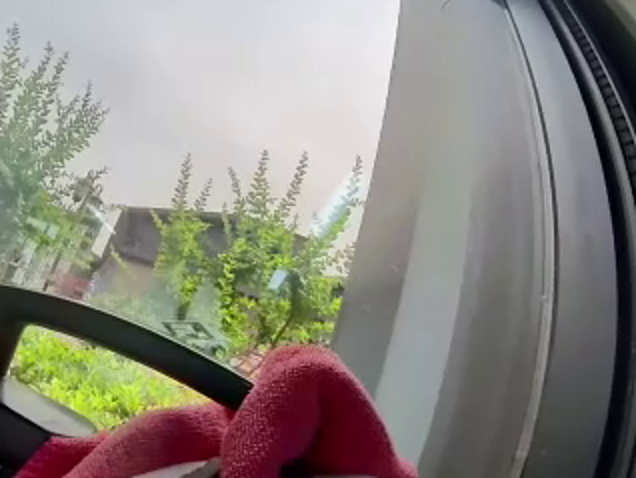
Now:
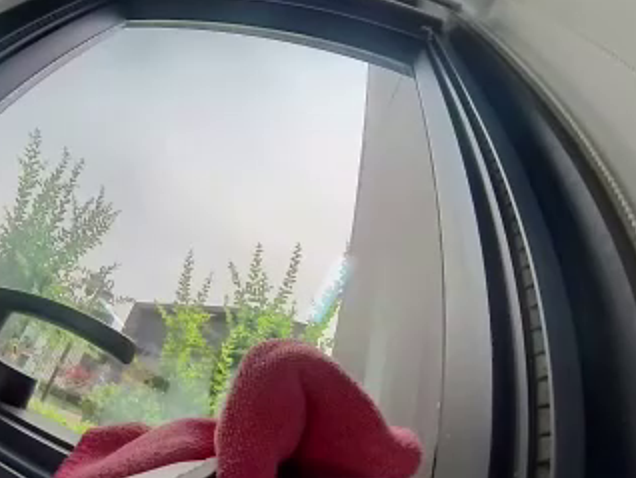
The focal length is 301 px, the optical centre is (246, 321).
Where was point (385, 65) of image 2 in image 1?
out of view
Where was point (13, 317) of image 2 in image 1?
[35, 337]
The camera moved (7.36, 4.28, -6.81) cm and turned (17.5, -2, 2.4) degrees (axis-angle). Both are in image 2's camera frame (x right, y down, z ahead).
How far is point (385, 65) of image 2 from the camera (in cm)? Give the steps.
Match in image 1: out of view, so can't triangulate
Depth by eye ~ 47.7 cm
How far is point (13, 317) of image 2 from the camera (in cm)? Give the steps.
Match in image 1: (35, 337)
Lens distortion: too large to triangulate
Depth by eye ~ 16.5 cm
